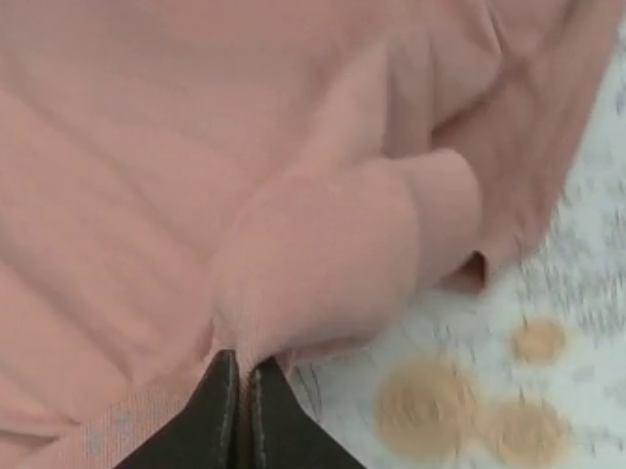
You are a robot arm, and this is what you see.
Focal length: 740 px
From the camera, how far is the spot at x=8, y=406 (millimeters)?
236 mm.
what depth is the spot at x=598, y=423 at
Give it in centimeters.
30.1 cm.
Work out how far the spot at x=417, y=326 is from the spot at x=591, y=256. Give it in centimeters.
7.7 cm.
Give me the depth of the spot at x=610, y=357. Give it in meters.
0.306 m.
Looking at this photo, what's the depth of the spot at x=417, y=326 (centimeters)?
32.6 cm.
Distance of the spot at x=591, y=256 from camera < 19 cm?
No.
